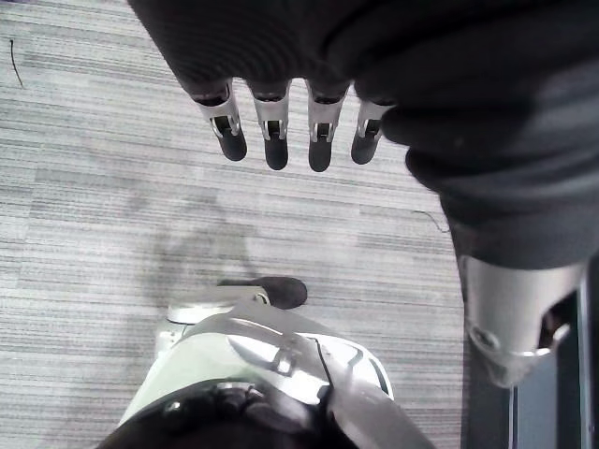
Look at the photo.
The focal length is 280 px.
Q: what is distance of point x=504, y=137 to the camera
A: About 2.0 inches from the camera.
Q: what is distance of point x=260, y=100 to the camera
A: About 5.1 inches from the camera.
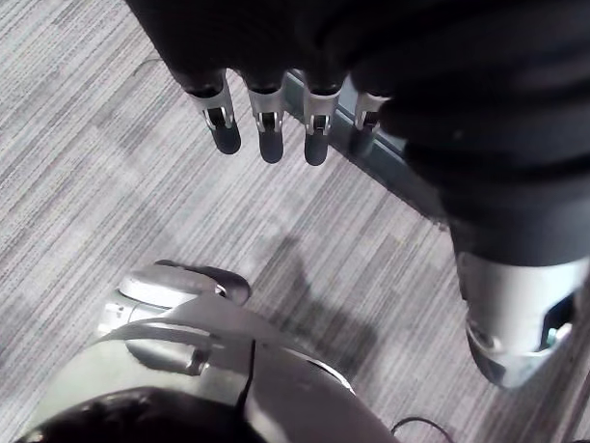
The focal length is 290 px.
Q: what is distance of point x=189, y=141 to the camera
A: About 22.9 inches from the camera.
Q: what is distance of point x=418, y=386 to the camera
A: About 23.4 inches from the camera.
